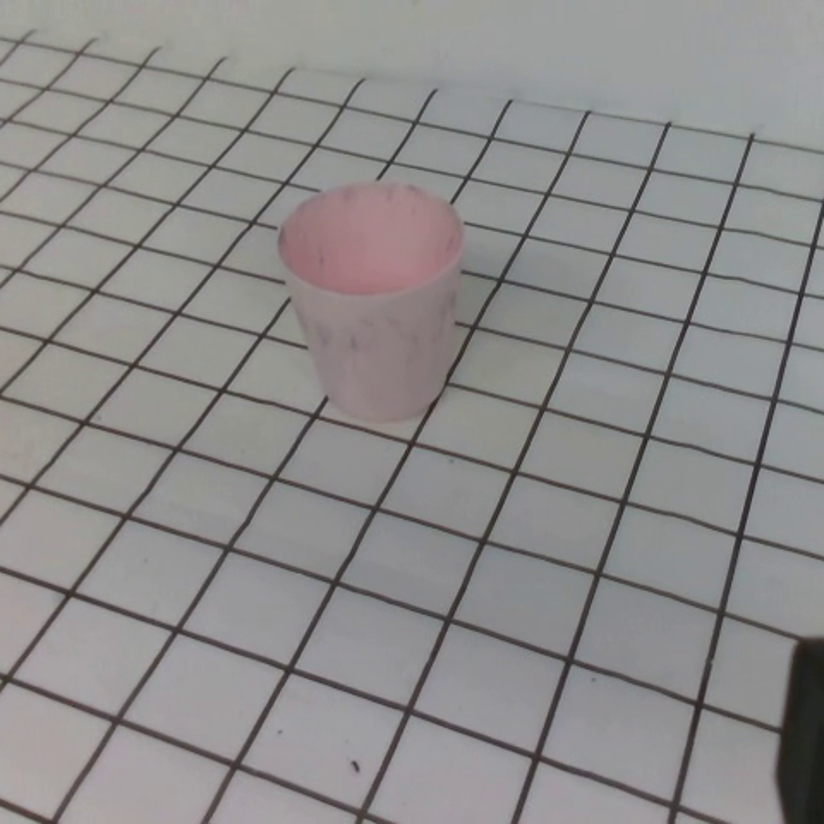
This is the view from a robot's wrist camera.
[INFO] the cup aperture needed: 0.07 meters.
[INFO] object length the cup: 0.11 meters.
